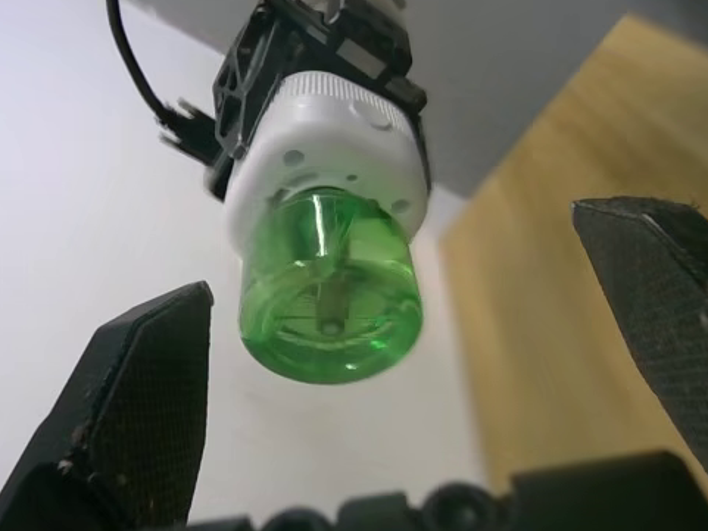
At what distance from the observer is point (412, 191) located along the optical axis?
0.15 m

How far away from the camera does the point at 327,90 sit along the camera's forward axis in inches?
6.27

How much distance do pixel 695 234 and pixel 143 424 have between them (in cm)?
7.8

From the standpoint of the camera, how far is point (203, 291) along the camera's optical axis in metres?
0.11

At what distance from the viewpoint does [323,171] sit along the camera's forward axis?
15.1 cm

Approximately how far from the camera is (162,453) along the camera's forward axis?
0.260ft

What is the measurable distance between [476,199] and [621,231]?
1.974 feet

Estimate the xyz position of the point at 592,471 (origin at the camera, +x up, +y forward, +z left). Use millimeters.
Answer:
(-21, 62, -25)

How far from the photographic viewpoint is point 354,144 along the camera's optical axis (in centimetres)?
14.7

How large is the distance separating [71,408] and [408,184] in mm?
104

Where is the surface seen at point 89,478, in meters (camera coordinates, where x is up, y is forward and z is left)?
(-0.025, 0.067, 0.031)

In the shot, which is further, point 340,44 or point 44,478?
point 340,44

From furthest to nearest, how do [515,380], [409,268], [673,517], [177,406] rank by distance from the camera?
[515,380] > [409,268] > [177,406] > [673,517]

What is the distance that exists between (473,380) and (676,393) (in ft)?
1.43

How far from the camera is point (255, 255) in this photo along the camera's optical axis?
0.488 feet

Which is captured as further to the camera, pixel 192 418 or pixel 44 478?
pixel 192 418

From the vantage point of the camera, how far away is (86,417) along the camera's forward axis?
0.07 m

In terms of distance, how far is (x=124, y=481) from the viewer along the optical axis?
0.07 meters

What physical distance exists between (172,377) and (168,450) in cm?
1.1

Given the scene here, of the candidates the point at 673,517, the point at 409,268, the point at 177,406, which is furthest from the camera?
the point at 409,268

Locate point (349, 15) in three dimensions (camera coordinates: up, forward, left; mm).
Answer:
(83, 187, 1)

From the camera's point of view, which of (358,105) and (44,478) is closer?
(44,478)

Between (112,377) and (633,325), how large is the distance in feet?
0.25
